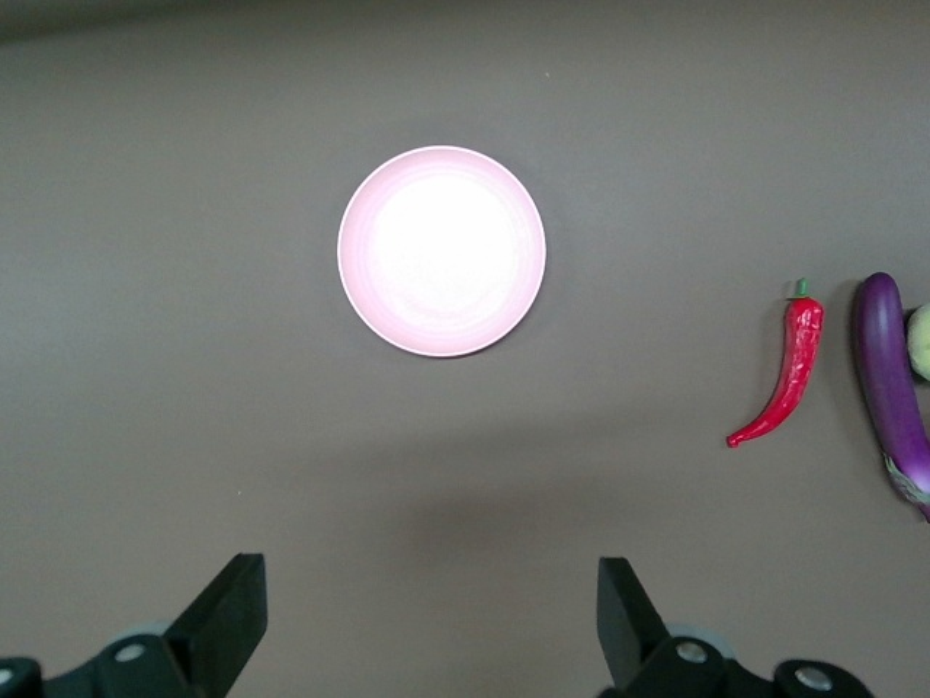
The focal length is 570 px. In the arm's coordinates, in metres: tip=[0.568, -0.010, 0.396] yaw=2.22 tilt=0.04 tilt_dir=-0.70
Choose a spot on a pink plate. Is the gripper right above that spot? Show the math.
Pink plate: at (441, 233)
Where the gripper would land: (476, 378)
Error right in the image ≈ -0.032 m
Error up in the image ≈ 0.143 m
Image right, in the arm's axes = (cos(yaw), sin(yaw)) = (cos(2.22), sin(2.22)) = (-0.605, 0.797)
Image up, in the arm's axes = (-sin(yaw), cos(yaw)) = (-0.797, -0.605)
Move = error right × image right + error up × image up = -0.032 × (-0.605, 0.797) + 0.143 × (-0.797, -0.605) = (-0.095, -0.112) m
Target = tip + move = (0.568, -0.010) + (-0.095, -0.112) = (0.473, -0.122) m
Distance to move = √((-0.095)² + (-0.112)²) = 0.147 m
Lined up (within 0.02 m)? 0.147 ≥ 0.02, so no
